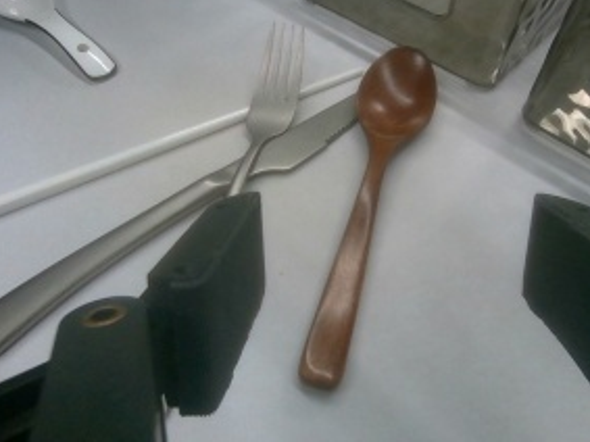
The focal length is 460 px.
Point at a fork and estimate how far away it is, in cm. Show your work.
Position in the image: (272, 105)
Edges: (251, 107), (290, 118)
Span in the image = √((290 - 251)² + (118 - 107)²) = 41 px
Actual span ≈ 2.2 cm
Distance = focal length · actual span / span in the image = 460 · 2.2 / 41 = 24.7 cm
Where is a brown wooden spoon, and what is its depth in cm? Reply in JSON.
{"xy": [399, 84], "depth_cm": 23.1}
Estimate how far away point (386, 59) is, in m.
0.240
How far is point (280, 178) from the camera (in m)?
0.216
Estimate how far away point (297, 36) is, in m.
0.285
